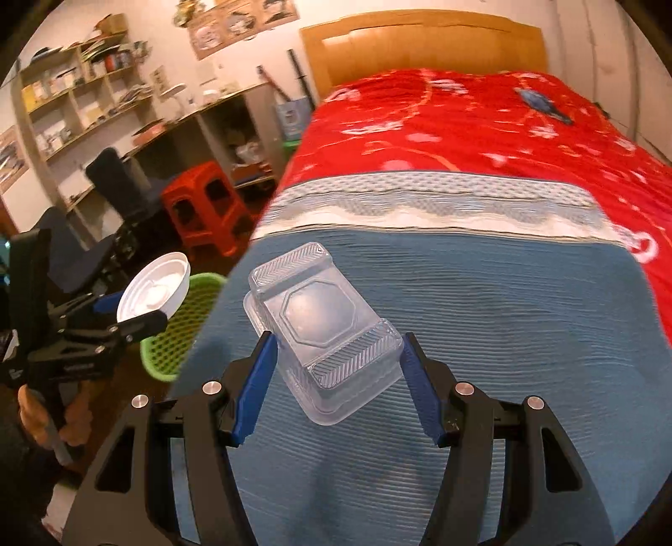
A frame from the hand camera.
Find the distance between the spot at x=507, y=148 and the camera. Round it.
Along the camera's viewing axis, the spot at x=507, y=148 is 45cm out.
How far does the blue blanket at x=483, y=328 lie from the point of view of this shot? Round it.
The camera depth at the blue blanket at x=483, y=328 is 21cm.
Is the basket at x=181, y=332 more than 74cm from where the picture was taken? Return a boolean.
False
